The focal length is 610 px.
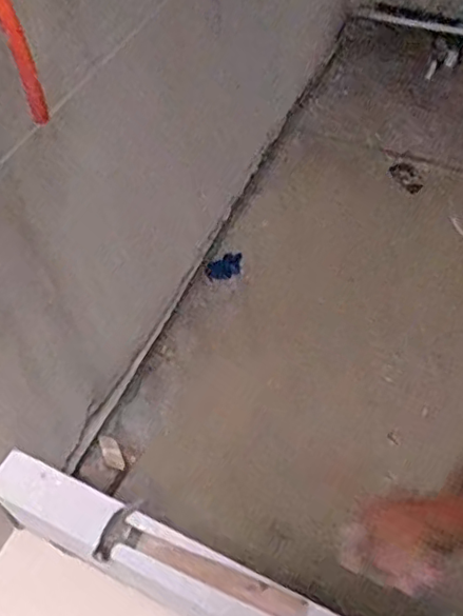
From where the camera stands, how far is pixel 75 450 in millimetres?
1323

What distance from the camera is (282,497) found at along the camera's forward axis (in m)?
1.491

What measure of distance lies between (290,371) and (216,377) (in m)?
0.191

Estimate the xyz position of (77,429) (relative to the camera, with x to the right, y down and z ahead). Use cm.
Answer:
(-33.3, 26.1, 132.9)

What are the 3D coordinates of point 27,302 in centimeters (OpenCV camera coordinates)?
(-32.2, -0.9, 95.8)

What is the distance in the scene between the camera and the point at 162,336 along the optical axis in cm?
158.8

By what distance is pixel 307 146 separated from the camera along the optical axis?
1.903 meters

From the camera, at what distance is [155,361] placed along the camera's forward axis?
1.584 meters

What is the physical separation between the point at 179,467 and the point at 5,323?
70.1 cm

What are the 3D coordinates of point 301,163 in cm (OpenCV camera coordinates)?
(21.9, -45.5, 188.7)

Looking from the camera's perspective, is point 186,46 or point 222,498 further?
point 222,498

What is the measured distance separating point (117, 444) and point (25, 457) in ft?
1.345

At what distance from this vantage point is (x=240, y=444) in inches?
60.82

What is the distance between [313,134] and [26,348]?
1233mm

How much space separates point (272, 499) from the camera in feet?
4.874

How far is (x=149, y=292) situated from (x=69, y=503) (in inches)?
22.10

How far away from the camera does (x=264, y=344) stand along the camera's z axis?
1.587 m

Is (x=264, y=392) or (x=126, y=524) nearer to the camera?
(x=126, y=524)

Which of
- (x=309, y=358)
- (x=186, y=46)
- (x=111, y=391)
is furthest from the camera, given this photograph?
(x=309, y=358)

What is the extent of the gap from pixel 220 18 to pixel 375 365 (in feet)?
2.954

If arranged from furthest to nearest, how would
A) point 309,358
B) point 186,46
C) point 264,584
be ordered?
point 309,358 → point 186,46 → point 264,584

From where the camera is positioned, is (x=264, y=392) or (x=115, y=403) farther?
(x=264, y=392)

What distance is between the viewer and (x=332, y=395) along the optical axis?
1557mm
